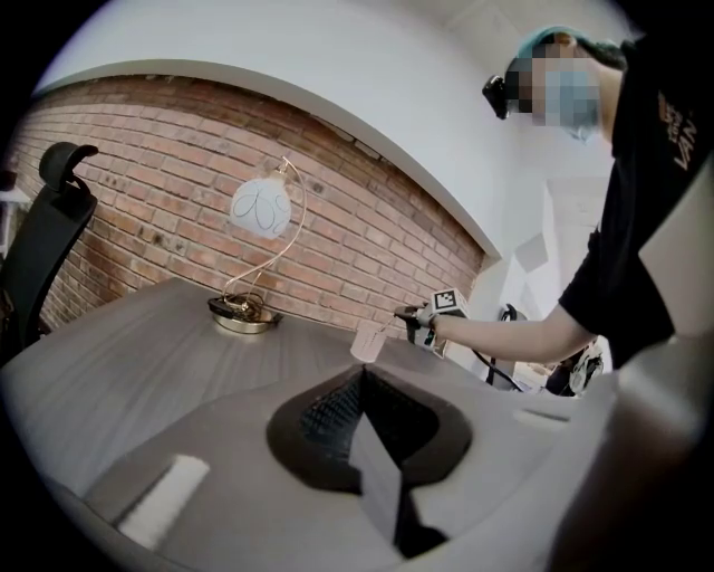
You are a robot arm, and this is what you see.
**Question:** How far does the spot at (232, 341) lie from the point of view of this shot?
**Answer:** 11.6 inches.

**Question:** Would you say the spot at (444, 377) is behind the spot at (251, 361), depth-wise, from the camera's view? True or false?
**Answer:** True

**Question:** Is the gap between the camera and the spot at (292, 187) smaller than 33 inches? True or false?
**Answer:** True

**Question:** Is the spot at (414, 143) more distant from the camera than 40 inches? True or false?
**Answer:** False

**Question:** Camera-to-spot at (399, 191) range?
**Answer:** Close to 25.4 inches.

**Question:** Tell me the distance between the camera and the spot at (271, 332).
**Answer:** Looks like 15.9 inches.

**Question:** how far is the spot at (414, 143) from the spot at (292, 187) in real life
**Answer:** Around 17.8 inches.

